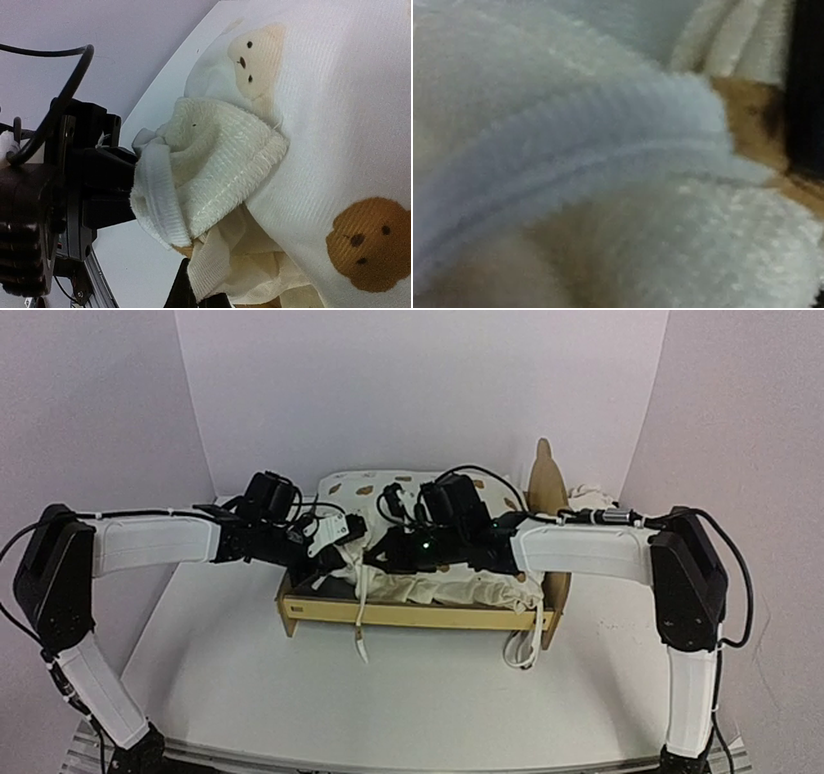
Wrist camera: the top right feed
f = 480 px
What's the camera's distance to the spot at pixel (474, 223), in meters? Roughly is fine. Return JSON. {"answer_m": 0.06}
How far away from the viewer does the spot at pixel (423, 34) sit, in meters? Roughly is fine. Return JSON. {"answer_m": 0.07}
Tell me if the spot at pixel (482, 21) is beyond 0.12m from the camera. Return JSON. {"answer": false}
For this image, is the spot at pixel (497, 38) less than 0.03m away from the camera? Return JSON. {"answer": false}
